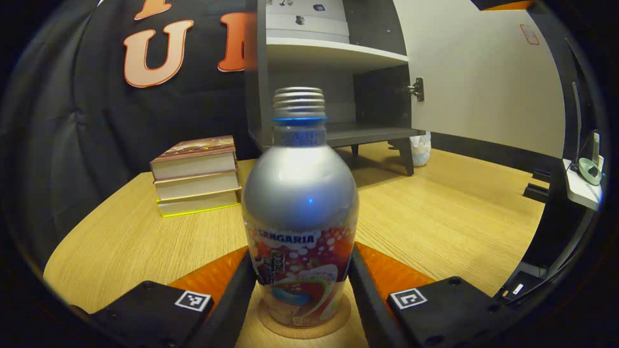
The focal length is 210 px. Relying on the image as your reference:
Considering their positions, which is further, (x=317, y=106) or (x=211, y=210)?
(x=211, y=210)

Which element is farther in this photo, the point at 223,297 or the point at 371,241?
the point at 371,241

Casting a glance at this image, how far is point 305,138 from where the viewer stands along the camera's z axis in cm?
9.5

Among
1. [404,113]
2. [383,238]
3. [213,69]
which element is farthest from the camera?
[213,69]

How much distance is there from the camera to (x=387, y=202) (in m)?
0.39

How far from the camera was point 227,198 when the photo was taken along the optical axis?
412 millimetres

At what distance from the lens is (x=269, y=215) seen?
88mm

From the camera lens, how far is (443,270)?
19.1cm

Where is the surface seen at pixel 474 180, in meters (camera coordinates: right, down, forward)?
(0.446, 0.032, 0.426)

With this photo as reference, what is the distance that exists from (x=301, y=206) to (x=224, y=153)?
34.6 centimetres

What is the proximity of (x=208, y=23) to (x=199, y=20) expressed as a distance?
49mm

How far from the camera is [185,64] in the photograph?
0.56 m

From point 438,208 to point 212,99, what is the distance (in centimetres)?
78.0

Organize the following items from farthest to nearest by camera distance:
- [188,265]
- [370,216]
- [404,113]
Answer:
1. [404,113]
2. [370,216]
3. [188,265]

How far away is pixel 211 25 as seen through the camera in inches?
20.56

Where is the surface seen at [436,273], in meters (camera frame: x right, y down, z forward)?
(0.157, 0.144, 0.191)

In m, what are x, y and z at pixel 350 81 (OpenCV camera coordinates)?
(0.135, -0.341, 0.604)

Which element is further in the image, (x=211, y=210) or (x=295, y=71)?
(x=295, y=71)

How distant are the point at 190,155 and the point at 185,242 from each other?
0.624 feet

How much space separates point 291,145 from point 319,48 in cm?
32.6

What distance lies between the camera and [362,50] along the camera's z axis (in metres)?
0.33

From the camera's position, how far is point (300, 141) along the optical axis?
9.6 centimetres

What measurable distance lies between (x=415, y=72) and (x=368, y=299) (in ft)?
1.62
